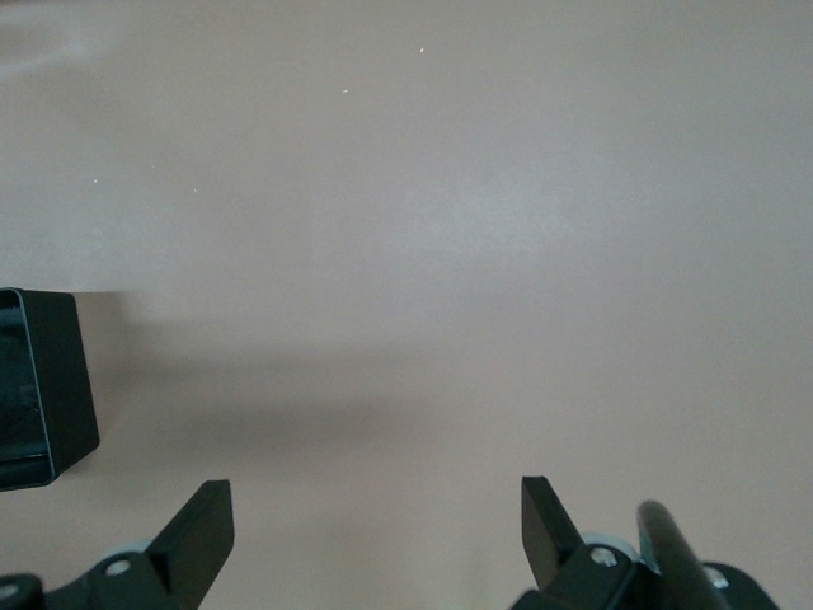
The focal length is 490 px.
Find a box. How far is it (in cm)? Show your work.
Position in the image: (43, 389)
Opposite edges: (50, 292), (50, 483)
Size in pixels = 483 - 292 = 191 px
Physical size: about 24.0 cm
Distance = focal length * physical size / size in pixels = 490 * 24.0 / 191 = 61.6 cm
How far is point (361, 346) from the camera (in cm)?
67.4
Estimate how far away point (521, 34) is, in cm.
63.5
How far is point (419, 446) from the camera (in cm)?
68.2
